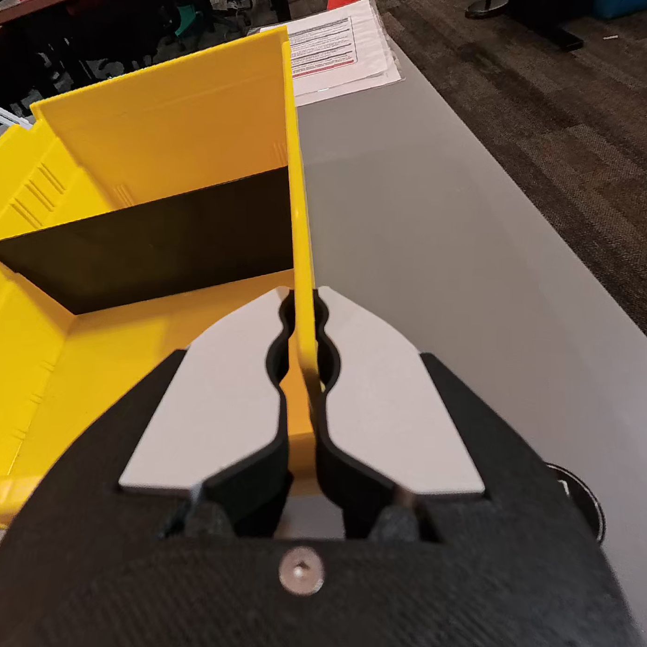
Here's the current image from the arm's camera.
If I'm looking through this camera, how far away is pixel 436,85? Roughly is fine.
73 in
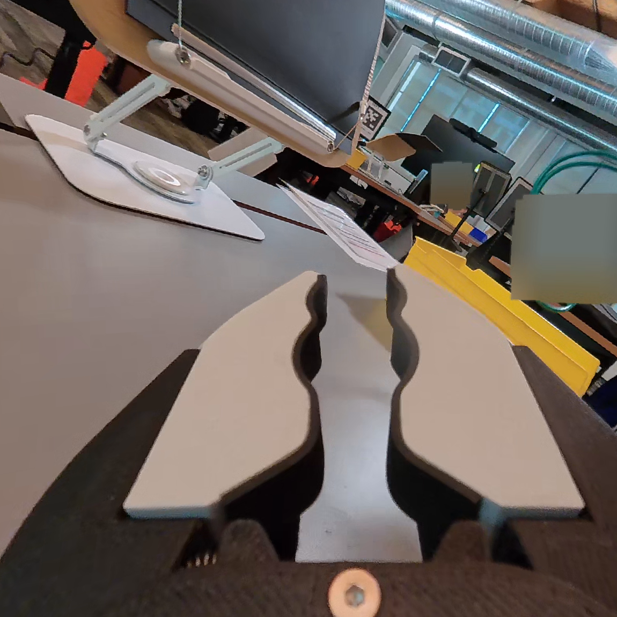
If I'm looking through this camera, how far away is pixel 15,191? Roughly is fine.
13 in
